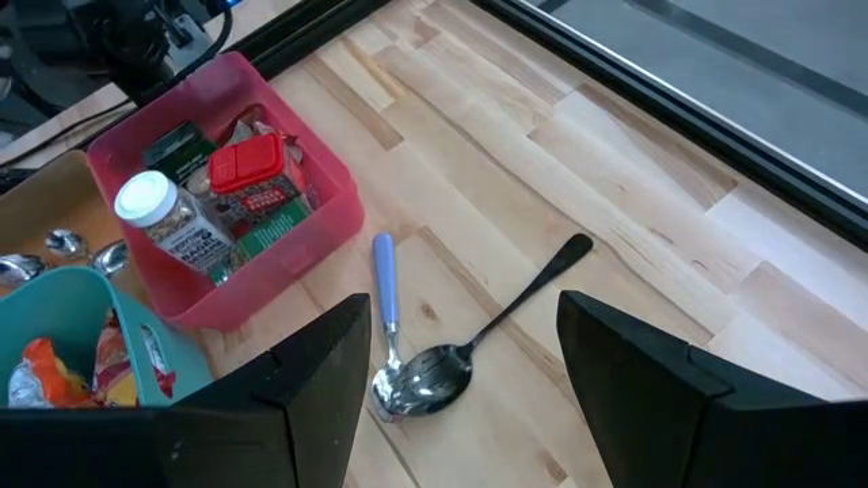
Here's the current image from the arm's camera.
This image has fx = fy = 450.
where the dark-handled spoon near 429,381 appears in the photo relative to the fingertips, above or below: below
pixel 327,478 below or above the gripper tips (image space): below
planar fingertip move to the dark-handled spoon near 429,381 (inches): left 0.5 / down 6.0
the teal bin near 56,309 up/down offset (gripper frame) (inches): down 4.2
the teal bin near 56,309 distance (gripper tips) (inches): 14.3
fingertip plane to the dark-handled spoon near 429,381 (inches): 6.7
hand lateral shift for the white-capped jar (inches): left 8.8
